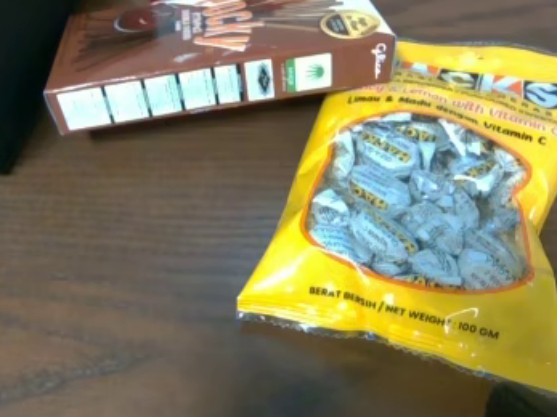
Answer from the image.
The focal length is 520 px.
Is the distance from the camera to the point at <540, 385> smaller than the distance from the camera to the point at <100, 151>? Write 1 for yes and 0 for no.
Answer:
1
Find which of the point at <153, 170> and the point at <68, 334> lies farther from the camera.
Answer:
The point at <153, 170>
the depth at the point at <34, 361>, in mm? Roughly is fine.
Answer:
Approx. 184 millimeters
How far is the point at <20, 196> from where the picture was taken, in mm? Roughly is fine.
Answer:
Approx. 225 millimeters
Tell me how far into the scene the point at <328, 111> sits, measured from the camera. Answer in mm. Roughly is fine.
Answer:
Approx. 230 millimeters
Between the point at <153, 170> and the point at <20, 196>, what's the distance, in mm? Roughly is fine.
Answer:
Approx. 61 millimeters
